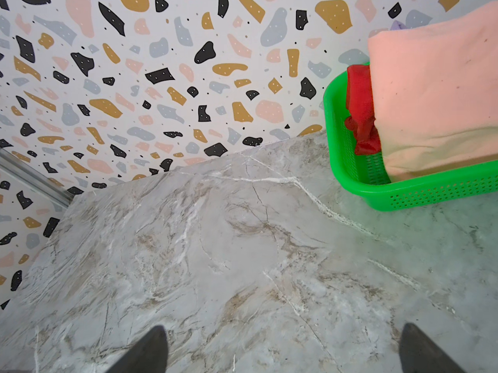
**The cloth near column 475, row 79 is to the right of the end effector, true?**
yep

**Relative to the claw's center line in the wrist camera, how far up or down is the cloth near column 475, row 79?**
2.2 inches up

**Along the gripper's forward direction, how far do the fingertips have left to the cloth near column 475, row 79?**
10.0 inches

